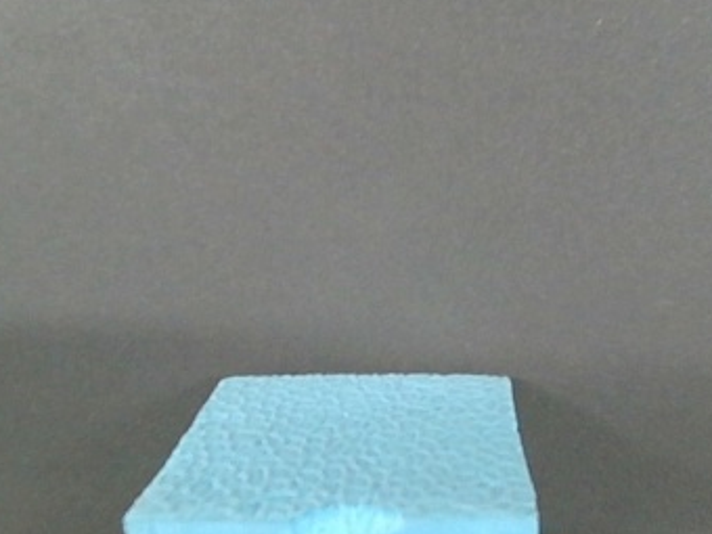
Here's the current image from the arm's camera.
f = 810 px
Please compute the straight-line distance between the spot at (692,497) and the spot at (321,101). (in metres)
0.107
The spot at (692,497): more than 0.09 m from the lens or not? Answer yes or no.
yes
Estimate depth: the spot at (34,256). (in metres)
0.172
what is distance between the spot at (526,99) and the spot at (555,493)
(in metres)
0.078
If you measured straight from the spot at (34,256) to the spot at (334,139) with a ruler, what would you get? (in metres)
0.067
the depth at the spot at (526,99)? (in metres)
0.153
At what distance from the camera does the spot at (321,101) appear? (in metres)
0.160
